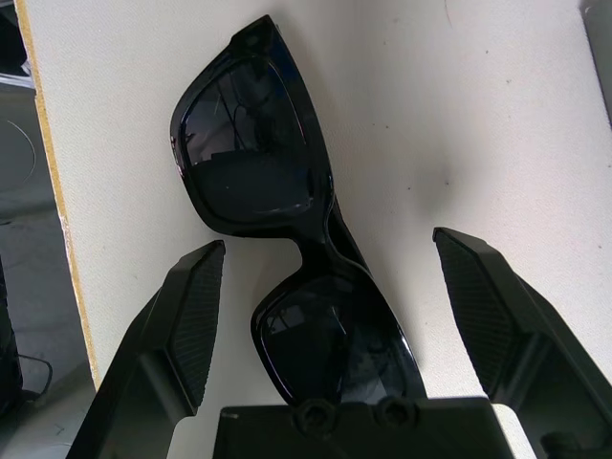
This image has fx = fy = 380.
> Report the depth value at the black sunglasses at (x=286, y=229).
14.0 cm
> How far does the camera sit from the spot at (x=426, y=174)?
14.4 cm
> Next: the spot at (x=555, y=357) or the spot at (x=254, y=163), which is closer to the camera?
the spot at (x=555, y=357)
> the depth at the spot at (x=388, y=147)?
14.2 cm
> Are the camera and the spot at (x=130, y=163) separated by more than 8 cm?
yep
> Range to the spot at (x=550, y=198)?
14.7 cm
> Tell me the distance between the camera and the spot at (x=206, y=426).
15.1 cm
